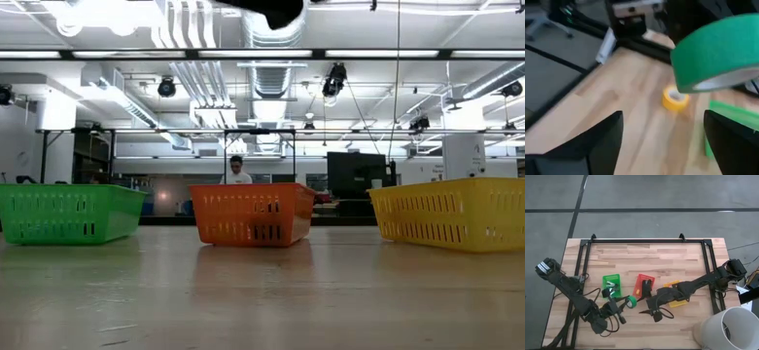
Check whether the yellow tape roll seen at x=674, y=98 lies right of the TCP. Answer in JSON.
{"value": true}
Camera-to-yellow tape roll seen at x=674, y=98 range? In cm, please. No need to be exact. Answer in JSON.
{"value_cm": 38}
